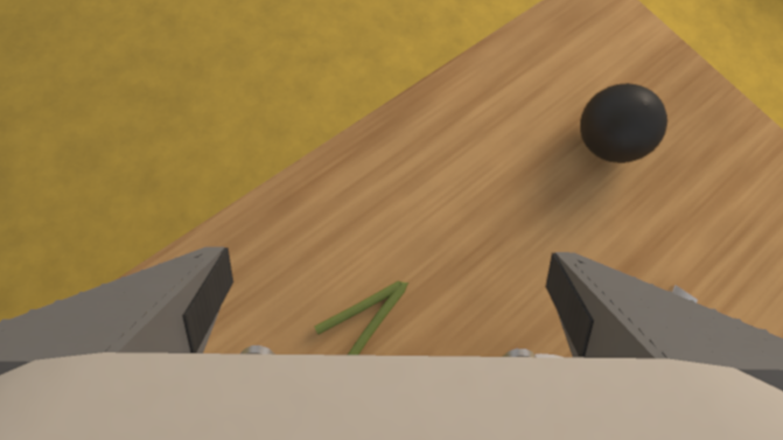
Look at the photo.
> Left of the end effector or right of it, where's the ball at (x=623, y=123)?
right
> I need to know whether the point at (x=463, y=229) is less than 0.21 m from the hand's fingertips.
yes
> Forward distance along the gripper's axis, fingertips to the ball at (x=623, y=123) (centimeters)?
about 11.0 cm
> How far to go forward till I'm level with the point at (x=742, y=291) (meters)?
about 0.088 m
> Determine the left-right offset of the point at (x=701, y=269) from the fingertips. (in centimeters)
right 15.4 cm
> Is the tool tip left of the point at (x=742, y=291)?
yes
